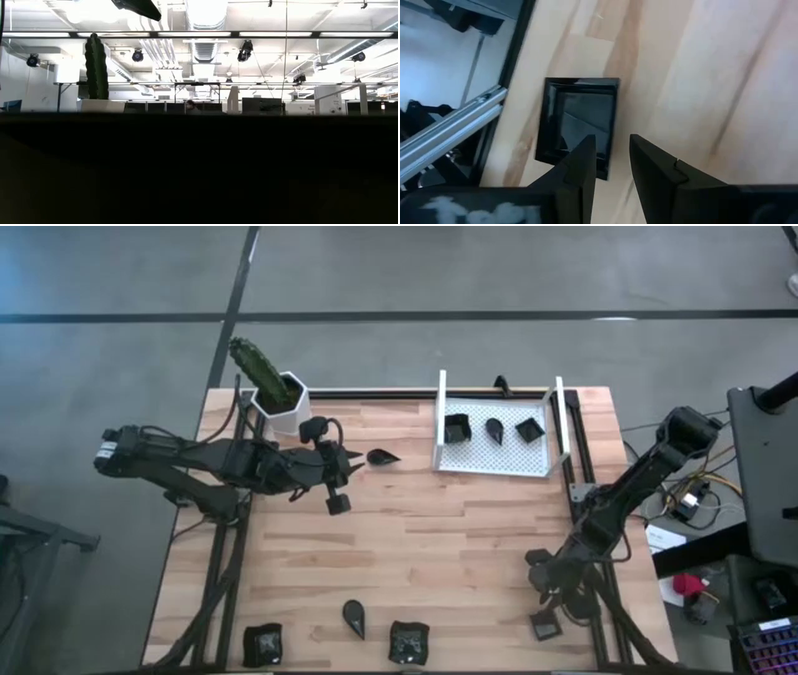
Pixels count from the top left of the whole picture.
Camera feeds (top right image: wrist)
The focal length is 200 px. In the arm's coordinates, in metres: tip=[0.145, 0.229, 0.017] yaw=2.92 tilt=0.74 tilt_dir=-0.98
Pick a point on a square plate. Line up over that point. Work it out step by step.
Square plate: at (579, 121)
Going straight down, the gripper lands at: (635, 144)
Gap right in the image ≈ -0.038 m
Gap up in the image ≈ 0.015 m
Image right, in the arm's axes = (cos(yaw), sin(yaw)) = (cos(2.92), sin(2.92)) = (-0.976, 0.220)
Image up, in the arm's axes = (-sin(yaw), cos(yaw)) = (-0.220, -0.976)
Move = gap right × image right + gap up × image up = -0.038 × (-0.976, 0.220) + 0.015 × (-0.220, -0.976) = (0.034, -0.023) m
Target = tip + move = (0.145, 0.229) + (0.034, -0.023) = (0.179, 0.206) m
Distance to move = √(0.034² + (-0.023)²) = 0.041 m
Already lined up (within 0.02 m)? 0.041 ≥ 0.02, so no
